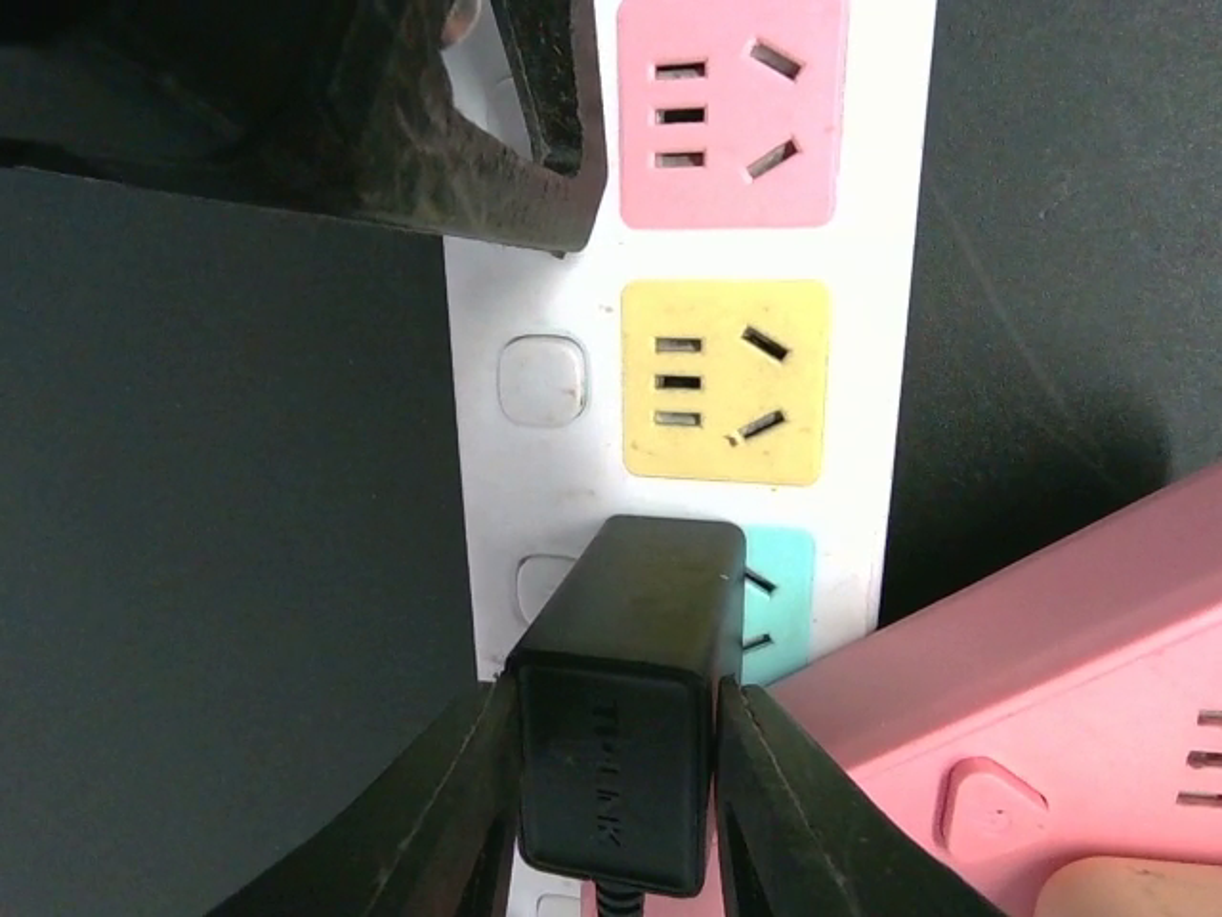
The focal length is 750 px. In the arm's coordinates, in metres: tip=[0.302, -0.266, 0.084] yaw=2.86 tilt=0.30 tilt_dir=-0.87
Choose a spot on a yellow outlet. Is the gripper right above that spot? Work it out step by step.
Yellow outlet: at (722, 358)
Where the gripper would land: (617, 722)
Gap right in the image ~ 0.007 m
Gap up in the image ~ 0.041 m
Image right, in the arm's axes = (cos(yaw), sin(yaw)) = (cos(2.86), sin(2.86)) = (-0.961, 0.278)
Image up, in the arm's axes = (-sin(yaw), cos(yaw)) = (-0.278, -0.961)
Move = gap right * image right + gap up * image up = 0.007 * (-0.961, 0.278) + 0.041 * (-0.278, -0.961) = (-0.018, -0.037) m
New position = tip + move = (0.302, -0.266) + (-0.018, -0.037) = (0.284, -0.303) m
Distance to move = sqrt((-0.018)**2 + (-0.037)**2) = 0.041 m
Lined up (within 0.02 m)? 0.041 >= 0.02, so no
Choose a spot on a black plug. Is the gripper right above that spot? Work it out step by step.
Black plug: at (621, 663)
Where the gripper would land: (617, 722)
Gap right in the image ~ 0.002 m
Gap up in the image ~ 0.011 m
Image right, in the arm's axes = (cos(yaw), sin(yaw)) = (cos(2.86), sin(2.86)) = (-0.961, 0.278)
Image up, in the arm's axes = (-sin(yaw), cos(yaw)) = (-0.278, -0.961)
Move = gap right * image right + gap up * image up = 0.002 * (-0.961, 0.278) + 0.011 * (-0.278, -0.961) = (-0.005, -0.010) m
New position = tip + move = (0.302, -0.266) + (-0.005, -0.010) = (0.297, -0.276) m
Distance to move = sqrt((-0.005)**2 + (-0.010)**2) = 0.011 m
Lined up (within 0.02 m)? 0.011 < 0.02, so yes
